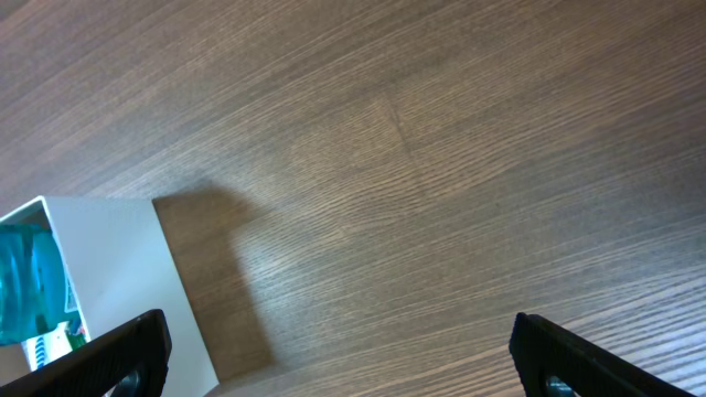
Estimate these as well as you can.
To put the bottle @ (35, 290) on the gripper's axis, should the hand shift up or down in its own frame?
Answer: Move the gripper down.
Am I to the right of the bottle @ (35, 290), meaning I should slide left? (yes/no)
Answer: yes
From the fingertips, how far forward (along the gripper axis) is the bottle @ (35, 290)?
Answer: Roughly 0.110m ahead of the tips.
